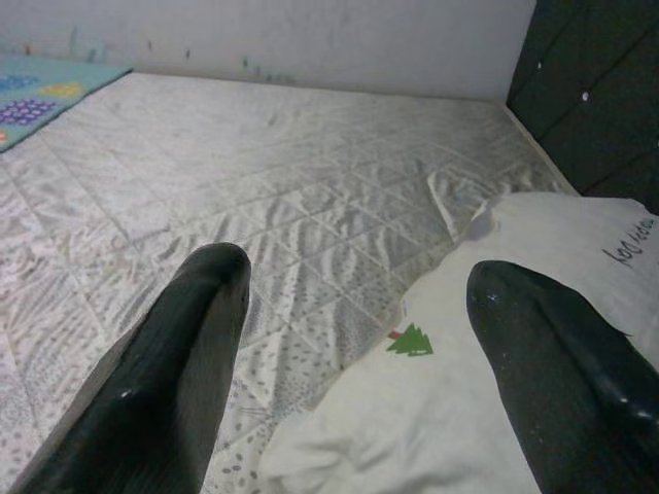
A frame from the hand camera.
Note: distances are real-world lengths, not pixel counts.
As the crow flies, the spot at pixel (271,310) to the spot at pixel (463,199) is 49.1 cm.
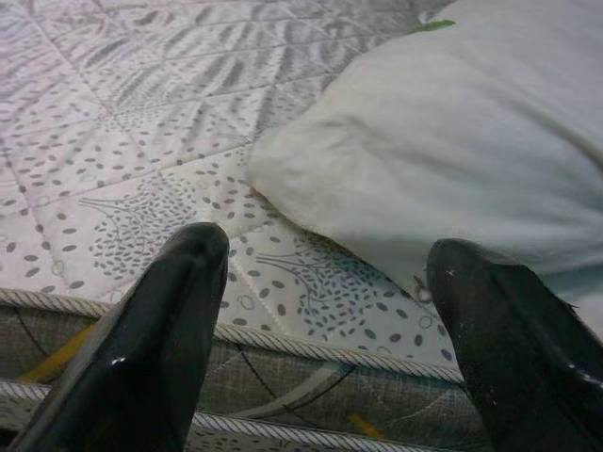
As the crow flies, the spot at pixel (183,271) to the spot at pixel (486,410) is 6.7 cm.
